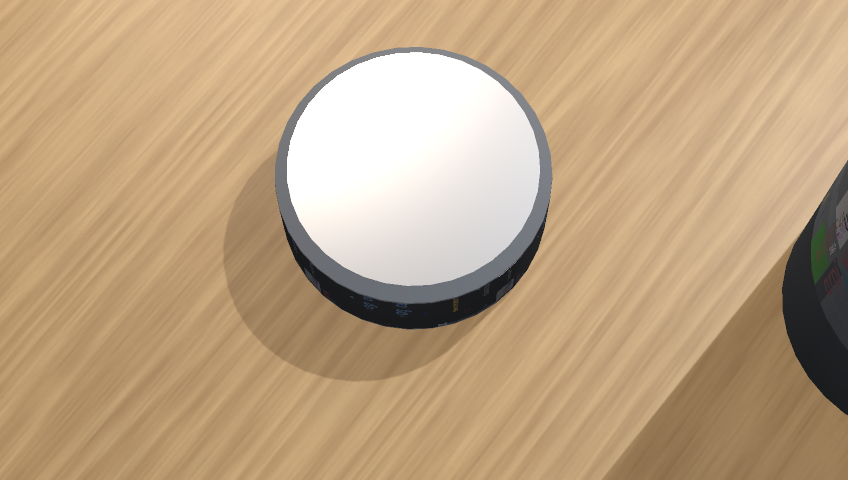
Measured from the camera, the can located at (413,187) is 0.463 m away.
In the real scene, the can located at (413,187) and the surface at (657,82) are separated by 0.103 m, point to point.
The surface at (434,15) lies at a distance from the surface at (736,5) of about 0.103 m.
